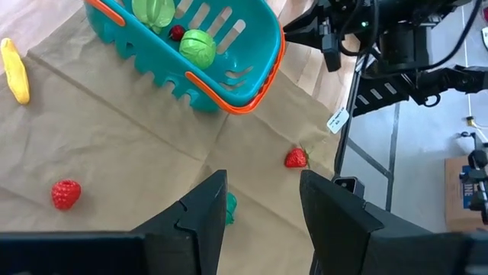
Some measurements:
Query: To make more packing room between the gripper and the red berry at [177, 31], which direction should the red berry be pushed, as seen from the camera, right or left? Return JSON.
Result: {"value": "left"}
Query: In an unmirrored copy of the camera image, which side of the red berry would the red toy strawberry at [66, 188] appear on: left or right? Return JSON.
Result: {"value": "left"}
Query: To drag the red toy strawberry at [66, 188] toward the centre of the photo, which way should it be pulled, left or right? Return JSON.
Result: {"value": "right"}
